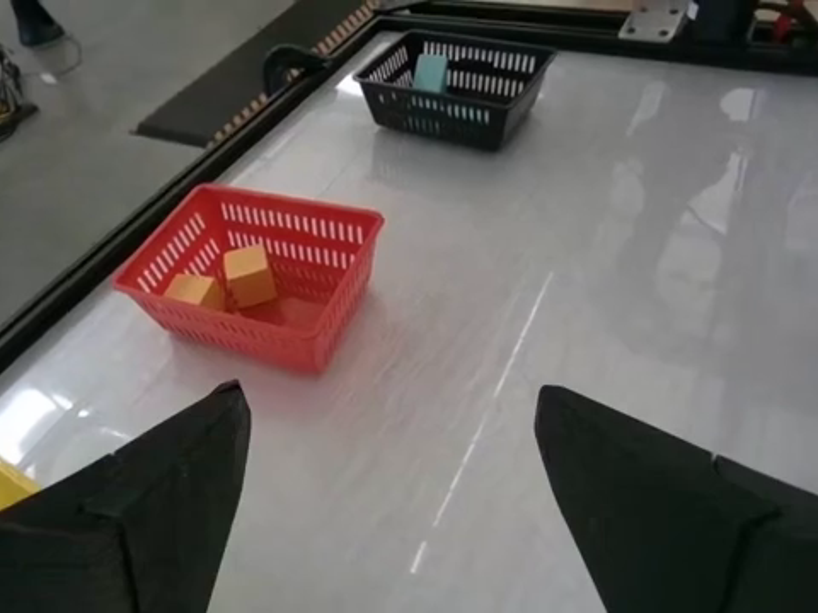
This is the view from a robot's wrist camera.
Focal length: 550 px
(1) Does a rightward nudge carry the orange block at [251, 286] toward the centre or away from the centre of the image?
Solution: Toward the centre
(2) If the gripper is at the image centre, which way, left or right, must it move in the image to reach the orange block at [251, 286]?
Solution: Left
